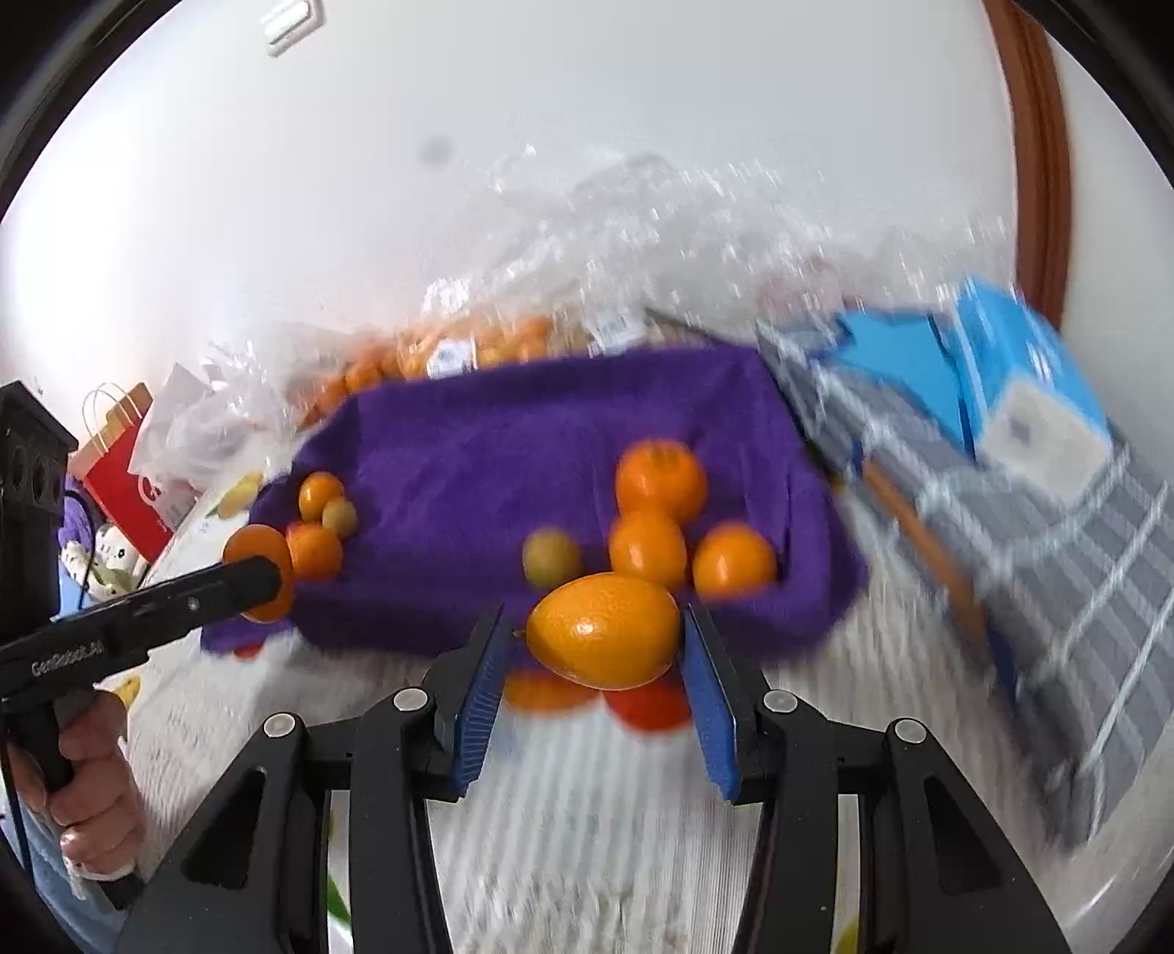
the oval orange fruit at (x=604, y=632) measured width:
0.038m
